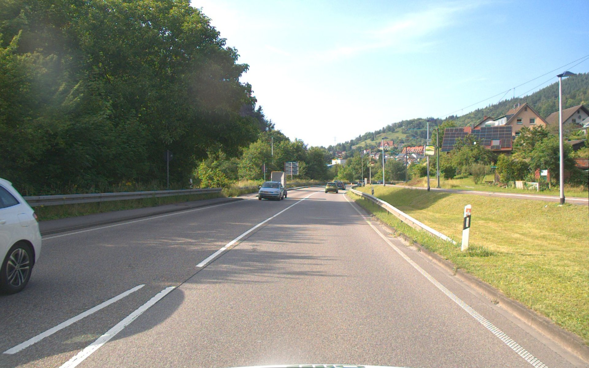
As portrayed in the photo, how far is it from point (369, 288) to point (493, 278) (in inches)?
74.9

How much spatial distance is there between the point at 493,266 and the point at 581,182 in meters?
44.5

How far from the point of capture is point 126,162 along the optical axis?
943 inches

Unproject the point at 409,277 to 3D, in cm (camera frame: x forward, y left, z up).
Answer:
(833, -184, -156)

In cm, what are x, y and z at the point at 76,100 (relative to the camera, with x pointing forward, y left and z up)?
(1881, 847, 290)

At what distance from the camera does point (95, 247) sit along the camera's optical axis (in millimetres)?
11008

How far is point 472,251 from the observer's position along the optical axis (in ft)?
31.8

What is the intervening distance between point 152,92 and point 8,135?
12010 millimetres

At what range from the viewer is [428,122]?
3306cm

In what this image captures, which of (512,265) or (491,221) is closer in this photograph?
(512,265)

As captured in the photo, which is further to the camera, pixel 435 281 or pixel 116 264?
pixel 116 264

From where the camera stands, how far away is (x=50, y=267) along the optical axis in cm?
733

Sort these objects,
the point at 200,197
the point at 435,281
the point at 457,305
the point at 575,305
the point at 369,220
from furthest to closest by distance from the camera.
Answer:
the point at 200,197 → the point at 369,220 → the point at 435,281 → the point at 457,305 → the point at 575,305

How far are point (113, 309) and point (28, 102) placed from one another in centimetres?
1438

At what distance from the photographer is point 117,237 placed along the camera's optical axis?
42.2 ft

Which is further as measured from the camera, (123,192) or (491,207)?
(123,192)

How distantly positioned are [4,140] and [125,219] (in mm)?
4546

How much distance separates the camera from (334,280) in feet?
26.0

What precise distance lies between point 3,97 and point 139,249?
341 inches

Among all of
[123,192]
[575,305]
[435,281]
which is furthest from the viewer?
[123,192]

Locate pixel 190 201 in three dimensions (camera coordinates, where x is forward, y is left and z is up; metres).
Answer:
(30.40, 6.68, -1.18)

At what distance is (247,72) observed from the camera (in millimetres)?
31586

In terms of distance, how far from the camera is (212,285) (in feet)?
23.6
